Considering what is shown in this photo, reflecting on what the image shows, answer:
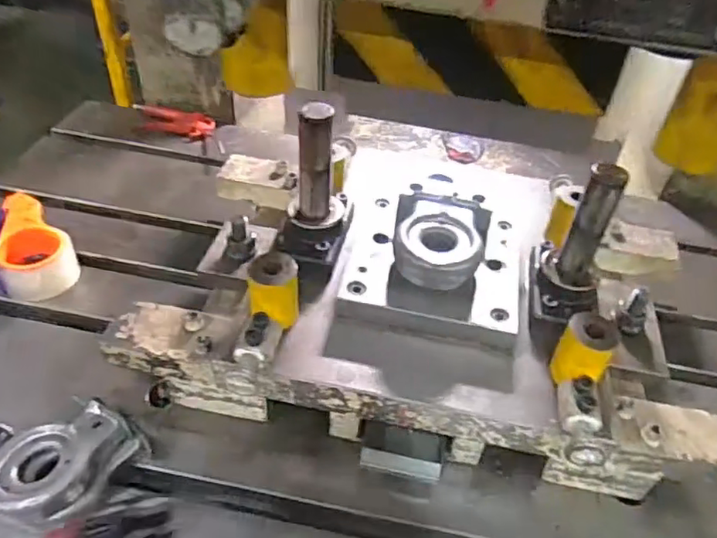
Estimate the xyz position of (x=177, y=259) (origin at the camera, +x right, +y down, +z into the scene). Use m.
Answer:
(-0.263, -0.014, 0.863)

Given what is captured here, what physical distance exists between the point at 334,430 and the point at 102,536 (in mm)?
263

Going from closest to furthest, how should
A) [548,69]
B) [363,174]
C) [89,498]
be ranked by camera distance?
1. [548,69]
2. [89,498]
3. [363,174]

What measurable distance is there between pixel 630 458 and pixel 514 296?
0.203 metres

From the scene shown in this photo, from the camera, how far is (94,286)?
819mm

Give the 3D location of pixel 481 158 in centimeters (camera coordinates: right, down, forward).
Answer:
(34.5, -30.9, 160.5)

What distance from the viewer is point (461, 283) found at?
65.1 cm

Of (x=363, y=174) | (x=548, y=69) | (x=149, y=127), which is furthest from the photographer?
(x=149, y=127)

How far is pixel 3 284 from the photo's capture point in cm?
76.9

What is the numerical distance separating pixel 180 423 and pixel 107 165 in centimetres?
70.8

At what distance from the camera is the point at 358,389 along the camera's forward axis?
0.592 meters

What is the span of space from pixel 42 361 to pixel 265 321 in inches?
12.38

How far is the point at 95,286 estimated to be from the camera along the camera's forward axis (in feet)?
2.688

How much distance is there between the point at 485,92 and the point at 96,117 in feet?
2.927

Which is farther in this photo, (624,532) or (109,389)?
(109,389)

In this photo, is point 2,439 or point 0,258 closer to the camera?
point 2,439

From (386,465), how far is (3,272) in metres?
0.539

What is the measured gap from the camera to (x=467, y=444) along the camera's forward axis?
2.002 ft

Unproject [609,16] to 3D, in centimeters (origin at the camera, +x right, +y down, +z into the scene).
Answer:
(13.3, -13.4, 30.2)

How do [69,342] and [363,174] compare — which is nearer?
[69,342]

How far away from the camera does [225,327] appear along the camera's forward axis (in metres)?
0.650

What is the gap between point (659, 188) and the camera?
1.048m

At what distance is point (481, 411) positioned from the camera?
58.0 cm
